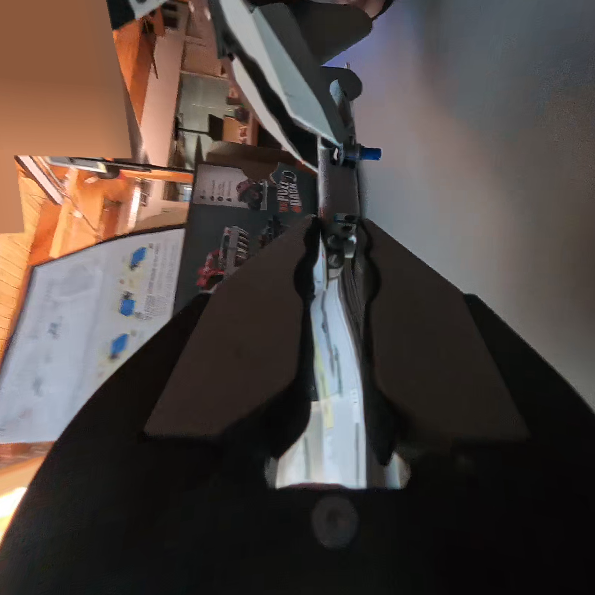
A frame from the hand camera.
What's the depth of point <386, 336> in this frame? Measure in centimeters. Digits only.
8.3
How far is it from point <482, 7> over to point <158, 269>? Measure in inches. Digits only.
20.6
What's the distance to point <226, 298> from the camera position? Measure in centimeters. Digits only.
9.7
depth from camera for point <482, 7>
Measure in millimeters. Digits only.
134
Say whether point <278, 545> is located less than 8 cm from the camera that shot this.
Yes
